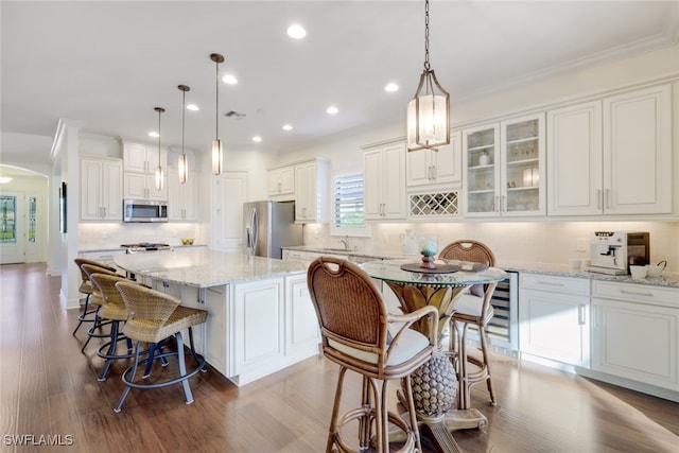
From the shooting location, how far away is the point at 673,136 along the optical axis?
8.07 ft

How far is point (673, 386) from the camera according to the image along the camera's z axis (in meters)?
2.29

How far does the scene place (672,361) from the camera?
229 centimetres

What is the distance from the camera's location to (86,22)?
244 cm

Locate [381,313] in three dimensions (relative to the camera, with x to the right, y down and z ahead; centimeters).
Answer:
(17, 36, 132)

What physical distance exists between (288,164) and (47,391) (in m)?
4.44

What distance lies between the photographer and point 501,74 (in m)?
3.30

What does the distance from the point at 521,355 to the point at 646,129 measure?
220cm

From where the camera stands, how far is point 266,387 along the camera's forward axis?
2537 millimetres

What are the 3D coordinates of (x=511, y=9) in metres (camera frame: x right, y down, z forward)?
(1.24, -1.56, 2.28)

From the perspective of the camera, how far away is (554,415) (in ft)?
7.13

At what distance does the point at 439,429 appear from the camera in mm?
1921

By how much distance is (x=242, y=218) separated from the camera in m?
6.38

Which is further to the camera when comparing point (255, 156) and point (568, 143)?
point (255, 156)

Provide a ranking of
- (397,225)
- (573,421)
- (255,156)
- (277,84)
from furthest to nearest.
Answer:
(255,156)
(397,225)
(277,84)
(573,421)

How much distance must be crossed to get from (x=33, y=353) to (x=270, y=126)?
3920mm

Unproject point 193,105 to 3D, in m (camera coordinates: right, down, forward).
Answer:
(-1.89, -1.57, 4.11)

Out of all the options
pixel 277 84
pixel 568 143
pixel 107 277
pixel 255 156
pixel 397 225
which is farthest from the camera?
pixel 255 156

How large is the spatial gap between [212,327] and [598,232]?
3.42 meters

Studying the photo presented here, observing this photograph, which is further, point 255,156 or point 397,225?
point 255,156

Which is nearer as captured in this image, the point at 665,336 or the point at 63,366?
the point at 665,336

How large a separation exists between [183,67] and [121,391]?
2912 mm

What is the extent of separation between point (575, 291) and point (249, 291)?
8.93ft
